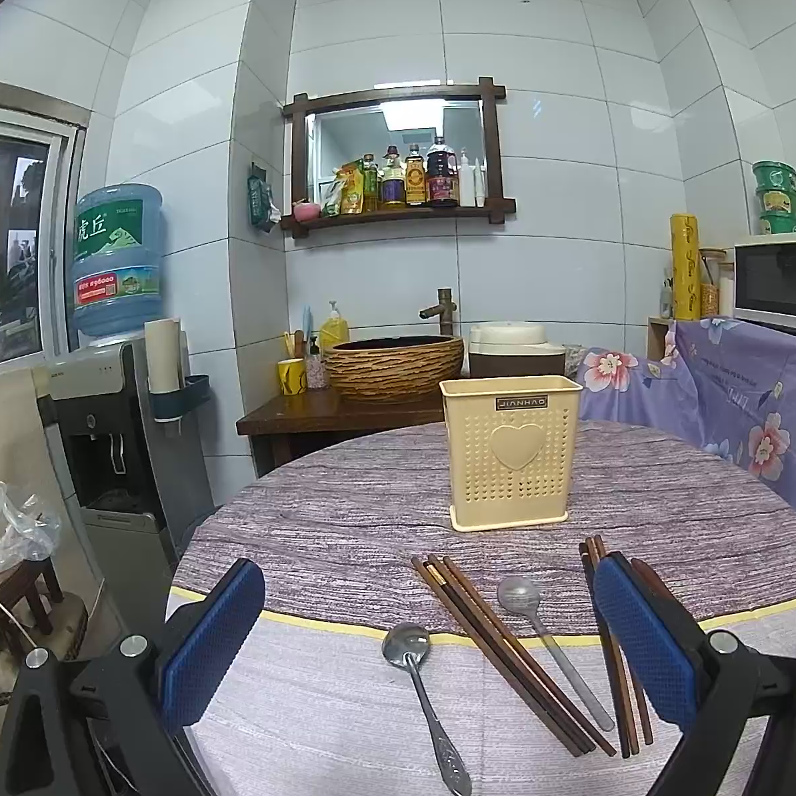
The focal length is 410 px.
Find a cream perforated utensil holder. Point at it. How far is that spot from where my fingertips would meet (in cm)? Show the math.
Where the fingertips would meet: pixel (429, 547), depth: about 13.1 cm
Cream perforated utensil holder: pixel (513, 429), depth: about 40.3 cm
Forward = object depth - fingertip depth = 40.3 - 13.1 = 27.2 cm
Right of the fingertips: about 8.3 cm
Down from the fingertips: about -4.7 cm
Straight-line distance = sqrt(forward^2 + right^2 + down^2) = sqrt(27.2^2 + 8.3^2 + (-4.7)^2) = 28.8 cm
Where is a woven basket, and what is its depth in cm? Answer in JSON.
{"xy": [390, 368], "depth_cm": 95.2}
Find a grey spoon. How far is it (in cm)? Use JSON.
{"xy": [405, 645], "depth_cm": 28.4}
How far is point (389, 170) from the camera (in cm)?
110.0
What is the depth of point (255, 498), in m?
0.535
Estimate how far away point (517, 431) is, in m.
0.404
